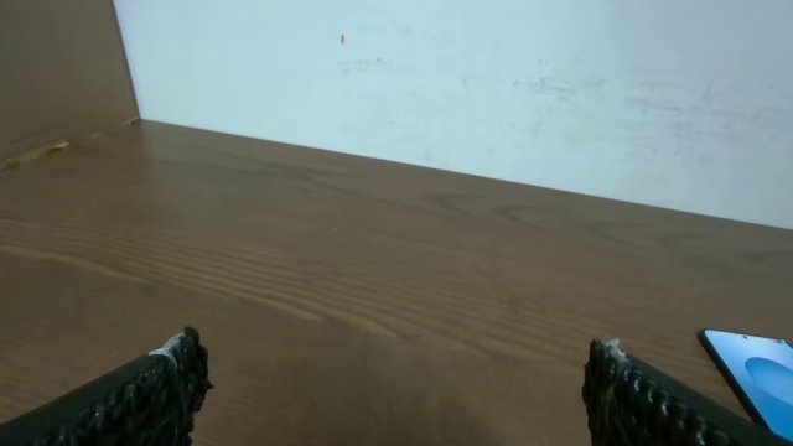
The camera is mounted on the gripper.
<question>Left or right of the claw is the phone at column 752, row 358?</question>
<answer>Right, judging by the image.</answer>
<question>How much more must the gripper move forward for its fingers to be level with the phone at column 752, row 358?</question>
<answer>Around 7.0 inches to go.</answer>
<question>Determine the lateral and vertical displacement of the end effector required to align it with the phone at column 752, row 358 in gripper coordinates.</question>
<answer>Move the gripper 11.6 inches right and 6.9 inches down.</answer>
